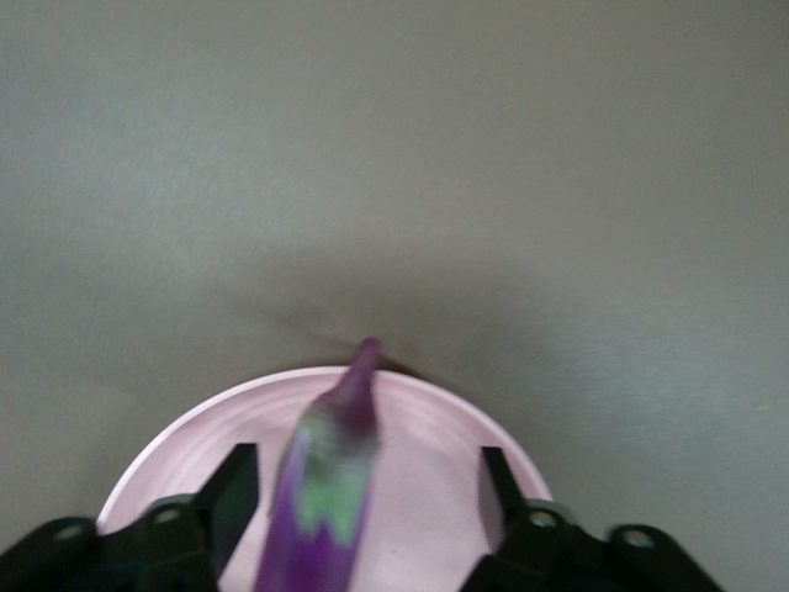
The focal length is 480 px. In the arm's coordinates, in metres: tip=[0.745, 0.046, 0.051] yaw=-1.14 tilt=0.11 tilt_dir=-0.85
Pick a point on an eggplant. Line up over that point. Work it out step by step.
Eggplant: pixel (327, 487)
Going straight down, the gripper lands at: (367, 476)
Offset right in the picture ~ -0.015 m
Offset up in the picture ~ -0.001 m
Picture right, in the arm's axes = (cos(yaw), sin(yaw)) = (cos(-1.14), sin(-1.14)) = (0.418, -0.909)
Picture up, in the arm's axes = (-sin(yaw), cos(yaw)) = (0.909, 0.418)
Move = offset right * picture right + offset up * picture up = -0.015 * (0.418, -0.909) + (-0.001) * (0.909, 0.418) = (-0.007, 0.013) m
New position = tip + move = (0.745, 0.046) + (-0.007, 0.013) = (0.738, 0.059) m
Length of the move = sqrt((-0.007)**2 + 0.013**2) = 0.015 m
Lined up before moving (within 0.02 m)? 0.015 < 0.02, so yes
